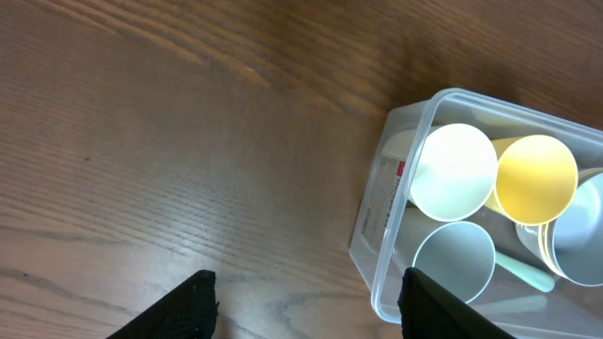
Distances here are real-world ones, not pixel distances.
The estimated distance from point (400, 38) to point (102, 11) is 0.271 m.
Along the depth axis, point (403, 92) lies beyond point (83, 49) by 0.054 m.
From the viewpoint of this photo, point (450, 288) is 0.279 m away.
Given point (424, 228) and point (400, 38), the farther one from the lens is point (400, 38).
Looking through the camera, point (122, 86) is about 0.281 m away.
